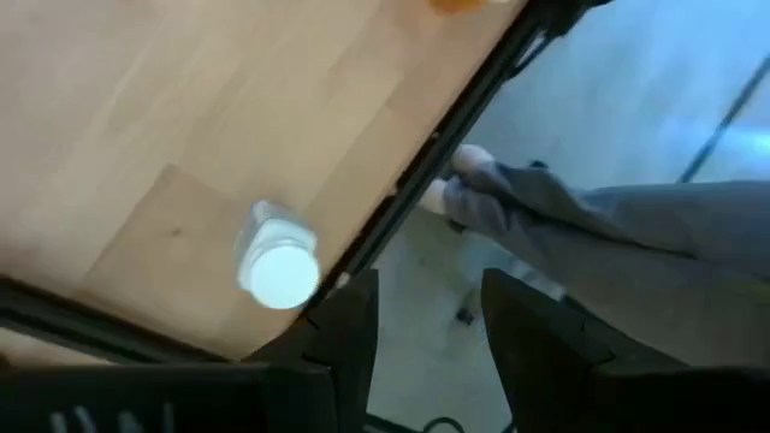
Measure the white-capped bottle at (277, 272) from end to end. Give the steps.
Real size ~ 5.7 cm
Endpoints: (269, 307), (292, 217)
Size in pixels = sqrt((292 - 269)**2 + (307 - 217)**2) = 93 px
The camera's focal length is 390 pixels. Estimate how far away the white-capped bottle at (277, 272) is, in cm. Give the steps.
Depth = focal length * real size / size in pixels = 390 * 5.7 / 93 = 23.9 cm
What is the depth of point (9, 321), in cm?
22.1
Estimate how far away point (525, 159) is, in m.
1.415
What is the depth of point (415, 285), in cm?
142.9
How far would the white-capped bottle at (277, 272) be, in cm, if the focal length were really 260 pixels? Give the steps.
Depth = focal length * real size / size in pixels = 260 * 5.7 / 93 = 15.9 cm
